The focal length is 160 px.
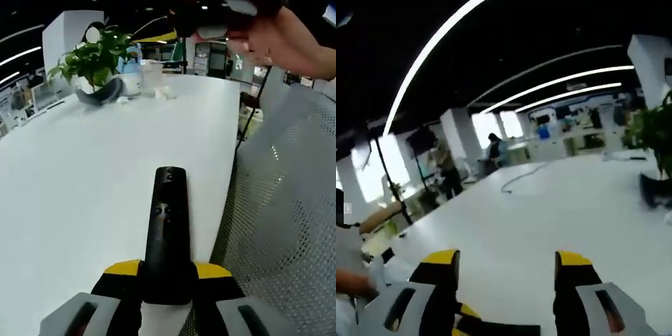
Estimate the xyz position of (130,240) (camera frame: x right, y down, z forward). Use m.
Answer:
(-0.037, 0.068, 0.134)

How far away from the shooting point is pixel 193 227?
14.4 cm

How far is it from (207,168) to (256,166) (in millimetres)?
69

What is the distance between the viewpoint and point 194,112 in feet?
1.263

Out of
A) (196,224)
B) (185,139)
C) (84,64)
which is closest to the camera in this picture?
(196,224)

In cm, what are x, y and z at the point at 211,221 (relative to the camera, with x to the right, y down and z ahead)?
(4.5, 5.4, 14.7)

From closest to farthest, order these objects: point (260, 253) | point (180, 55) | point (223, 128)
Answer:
point (260, 253) < point (223, 128) < point (180, 55)

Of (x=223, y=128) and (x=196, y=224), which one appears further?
(x=223, y=128)

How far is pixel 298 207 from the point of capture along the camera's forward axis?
0.092m

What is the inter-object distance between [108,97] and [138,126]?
288mm

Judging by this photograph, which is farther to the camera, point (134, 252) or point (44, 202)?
point (44, 202)

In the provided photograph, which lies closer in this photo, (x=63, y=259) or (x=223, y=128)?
(x=63, y=259)

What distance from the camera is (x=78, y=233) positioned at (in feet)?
0.444

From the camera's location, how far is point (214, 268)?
8.3cm

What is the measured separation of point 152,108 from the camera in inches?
16.32

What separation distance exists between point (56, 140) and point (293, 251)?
0.458 m

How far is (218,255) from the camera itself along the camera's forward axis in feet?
0.424

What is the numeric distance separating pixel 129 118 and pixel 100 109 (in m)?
0.164

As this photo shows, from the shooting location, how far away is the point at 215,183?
0.621 ft

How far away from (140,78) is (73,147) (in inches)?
14.00

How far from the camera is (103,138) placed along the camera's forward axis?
28.9cm

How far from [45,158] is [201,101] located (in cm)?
47.0

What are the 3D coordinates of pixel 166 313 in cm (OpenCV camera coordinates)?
(-0.2, 11.2, 8.0)
